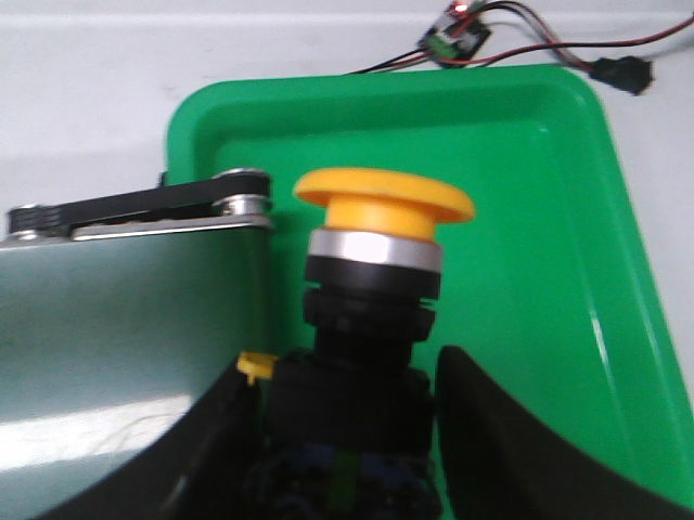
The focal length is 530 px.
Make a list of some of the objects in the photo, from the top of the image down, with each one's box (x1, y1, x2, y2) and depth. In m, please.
- small wired circuit board: [419, 1, 491, 67]; 0.362 m
- green plastic tray: [168, 66, 694, 507]; 0.329 m

